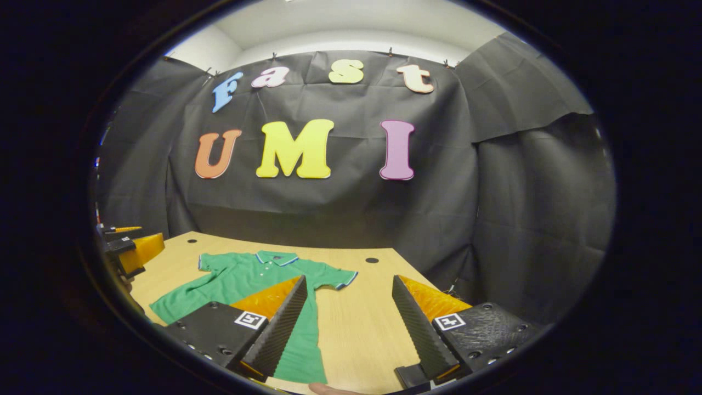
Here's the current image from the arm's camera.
The surface at <405, 103> or the surface at <334, 295>, farther from camera?
A. the surface at <334, 295> B. the surface at <405, 103>
Answer: B
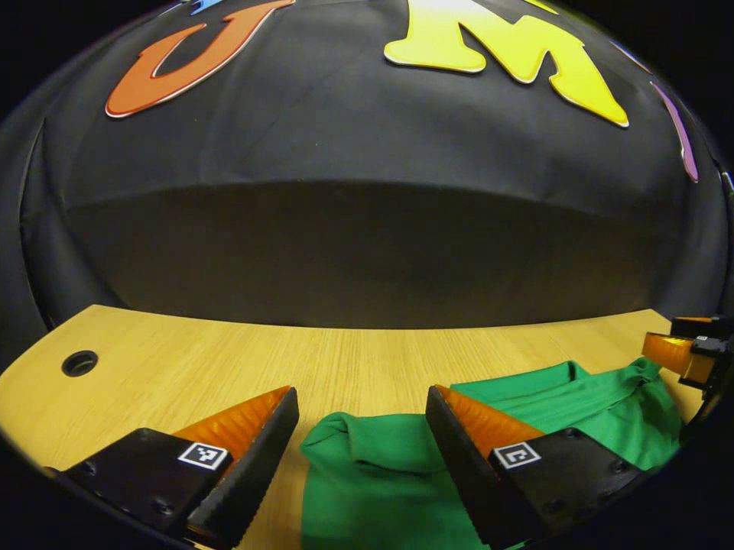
The surface at <518, 238> or the surface at <280, 298>, farther from camera?
A. the surface at <280, 298> B. the surface at <518, 238>
Answer: A
